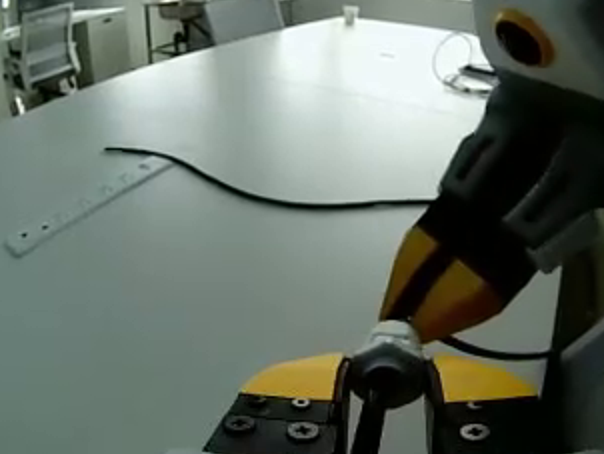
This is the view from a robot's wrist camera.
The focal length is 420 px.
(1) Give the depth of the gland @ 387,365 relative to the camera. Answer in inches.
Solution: Approx. 4.4 inches
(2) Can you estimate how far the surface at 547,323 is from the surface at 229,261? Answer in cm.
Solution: Approx. 33.6 centimetres
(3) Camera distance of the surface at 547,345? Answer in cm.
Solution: Approx. 33.2 centimetres
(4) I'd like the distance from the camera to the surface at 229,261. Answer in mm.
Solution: Approx. 463 millimetres
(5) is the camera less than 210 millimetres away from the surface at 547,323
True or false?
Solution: False
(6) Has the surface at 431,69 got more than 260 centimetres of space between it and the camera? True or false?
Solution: False
